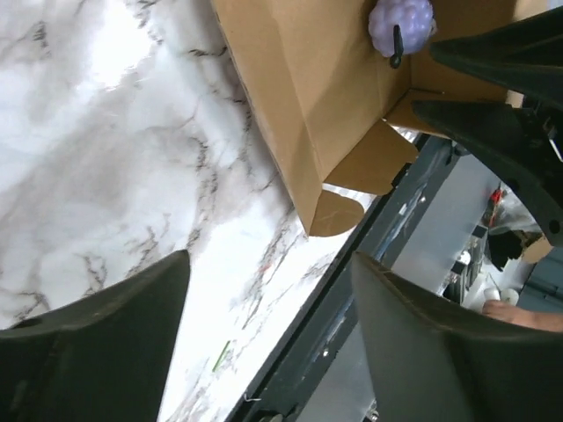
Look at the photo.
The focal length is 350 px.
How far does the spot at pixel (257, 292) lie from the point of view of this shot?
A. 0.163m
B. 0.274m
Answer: B
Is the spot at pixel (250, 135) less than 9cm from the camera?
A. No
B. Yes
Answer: A
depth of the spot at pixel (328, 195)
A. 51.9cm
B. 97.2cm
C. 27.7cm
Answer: C
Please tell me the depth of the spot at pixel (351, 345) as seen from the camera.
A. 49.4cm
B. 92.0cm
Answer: A
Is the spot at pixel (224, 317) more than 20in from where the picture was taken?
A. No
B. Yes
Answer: A
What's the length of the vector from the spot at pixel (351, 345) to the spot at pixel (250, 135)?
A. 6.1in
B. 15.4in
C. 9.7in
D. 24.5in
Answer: B
